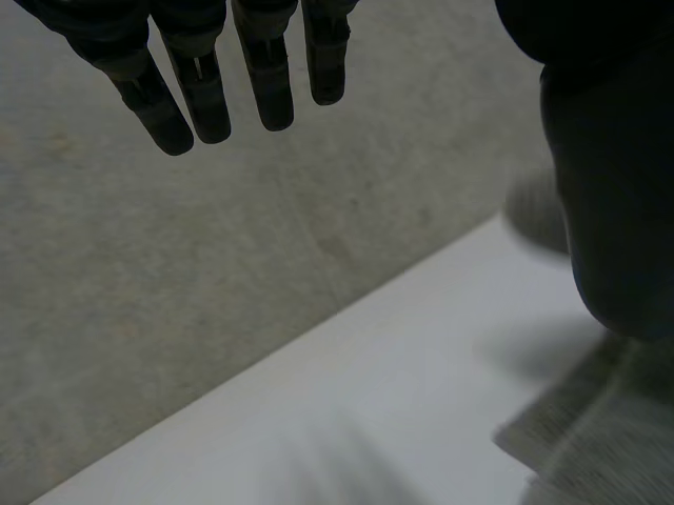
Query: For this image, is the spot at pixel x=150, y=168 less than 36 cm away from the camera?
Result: No.
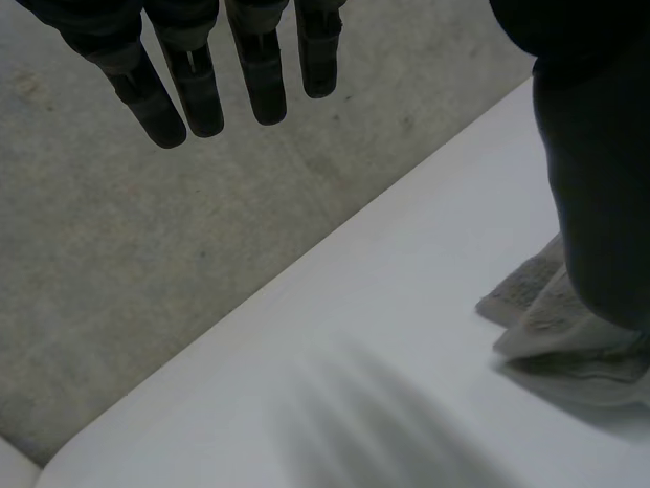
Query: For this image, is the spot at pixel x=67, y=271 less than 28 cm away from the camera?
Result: No.
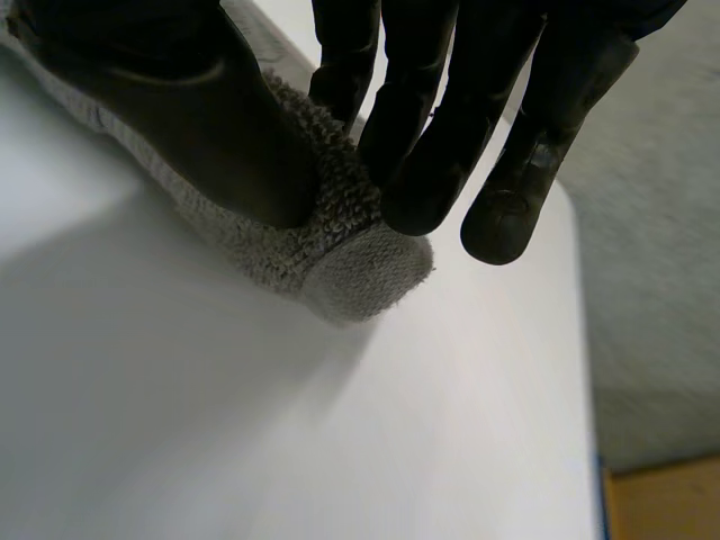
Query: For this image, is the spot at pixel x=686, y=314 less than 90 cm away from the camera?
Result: Yes.
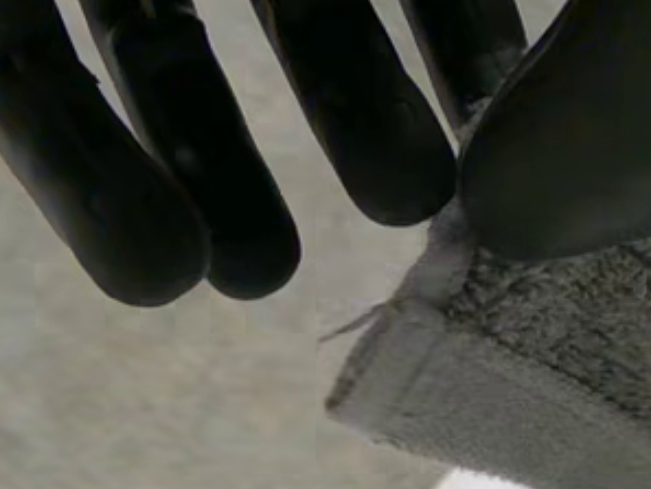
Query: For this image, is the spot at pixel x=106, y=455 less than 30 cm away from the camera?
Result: No.
